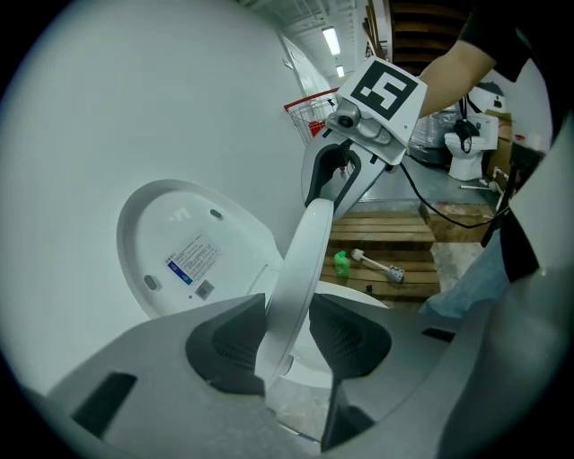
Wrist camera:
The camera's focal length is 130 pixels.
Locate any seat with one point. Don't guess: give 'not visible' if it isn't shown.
(299, 260)

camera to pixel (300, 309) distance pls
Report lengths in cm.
about 8.6cm

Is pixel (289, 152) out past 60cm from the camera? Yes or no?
yes

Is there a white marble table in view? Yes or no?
no

